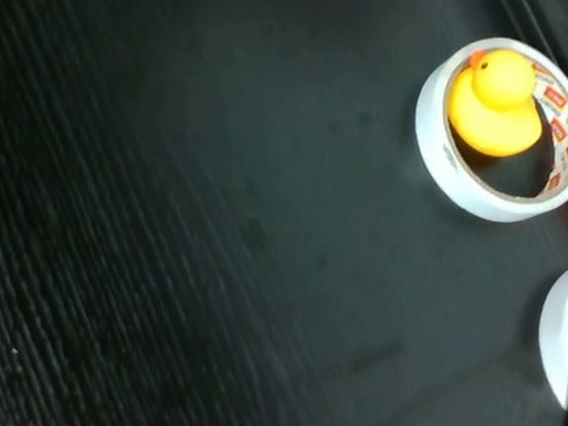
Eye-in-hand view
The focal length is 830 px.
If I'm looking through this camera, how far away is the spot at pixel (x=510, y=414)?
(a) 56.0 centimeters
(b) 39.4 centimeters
(b)

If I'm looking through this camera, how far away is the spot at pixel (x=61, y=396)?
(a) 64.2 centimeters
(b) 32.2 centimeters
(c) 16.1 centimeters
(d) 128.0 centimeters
(b)

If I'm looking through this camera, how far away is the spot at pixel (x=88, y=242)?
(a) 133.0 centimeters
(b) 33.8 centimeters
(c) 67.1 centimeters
(b)

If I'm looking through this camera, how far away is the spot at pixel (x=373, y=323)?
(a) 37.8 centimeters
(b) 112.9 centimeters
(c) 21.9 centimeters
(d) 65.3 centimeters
(a)

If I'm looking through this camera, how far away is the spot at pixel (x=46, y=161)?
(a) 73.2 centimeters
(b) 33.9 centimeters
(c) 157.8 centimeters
(b)

